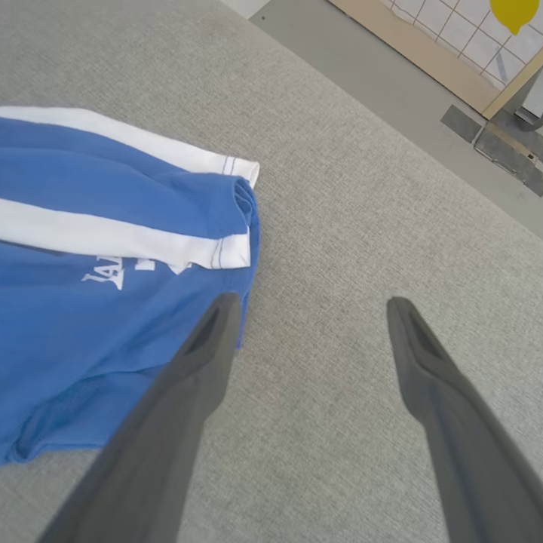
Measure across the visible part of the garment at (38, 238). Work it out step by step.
Physical size: about 16.7 cm
Edge pixels: (38, 108), (38, 455)
Size in the image = 455 - 108 = 347 px
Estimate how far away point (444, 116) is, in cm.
70.8
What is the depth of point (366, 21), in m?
0.700
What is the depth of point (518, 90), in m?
0.621
